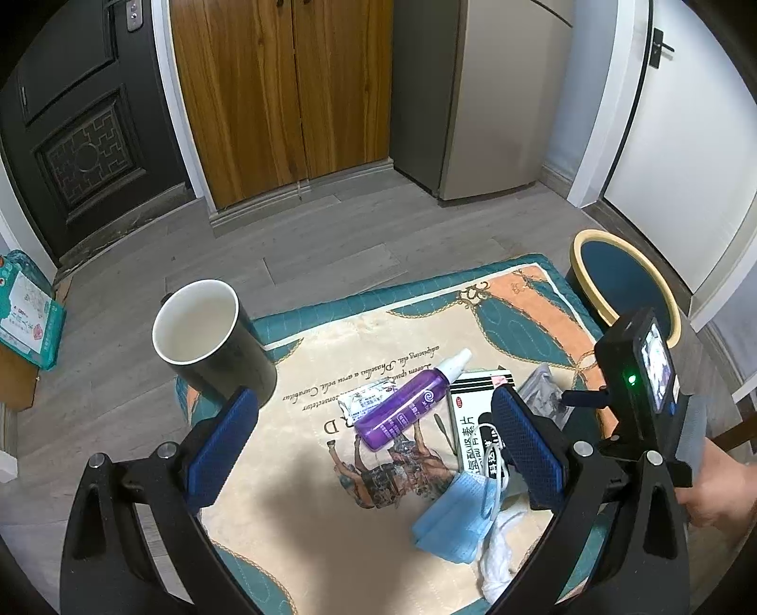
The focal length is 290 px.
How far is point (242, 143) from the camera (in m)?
0.632
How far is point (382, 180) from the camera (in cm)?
97.5
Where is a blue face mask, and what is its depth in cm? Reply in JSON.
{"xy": [459, 521], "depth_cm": 17.4}
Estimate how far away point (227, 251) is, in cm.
75.3
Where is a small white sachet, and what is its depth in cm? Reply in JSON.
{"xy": [369, 400], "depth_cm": 26.6}
